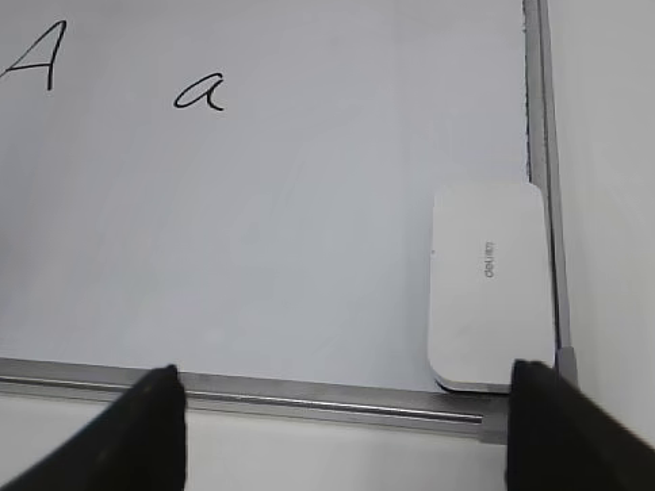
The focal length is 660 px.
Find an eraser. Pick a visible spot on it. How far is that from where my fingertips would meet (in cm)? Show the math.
Where the fingertips would meet: pixel (343, 408), depth ≈ 12.1 cm
Eraser: pixel (489, 286), depth ≈ 34.7 cm
Ahead = object depth - fingertip depth = 34.7 - 12.1 = 22.6 cm
Right of the fingertips ≈ 7.4 cm
Down from the fingertips ≈ -1.7 cm
Distance = √(ahead² + right² + down²) = √(22.6² + 7.4² + (-1.7)²) = 23.8 cm
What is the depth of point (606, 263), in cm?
39.3
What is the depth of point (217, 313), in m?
0.397
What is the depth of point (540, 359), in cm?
32.2
